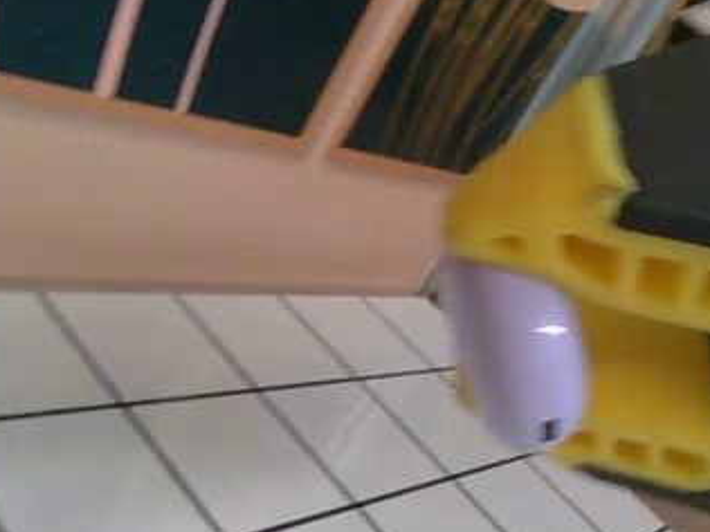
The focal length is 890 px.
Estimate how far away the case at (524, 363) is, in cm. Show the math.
Real size ≈ 3.5 cm
Endpoints: (498, 268), (547, 446)
Apparent size = √((547 - 498)² + (446 - 268)²) = 185 px
Distance from the camera = focal length × real size / apparent size = 890 × 3.5 / 185 = 16.8 cm
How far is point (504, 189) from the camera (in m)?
0.159
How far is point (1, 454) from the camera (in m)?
0.397
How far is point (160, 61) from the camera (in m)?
0.508
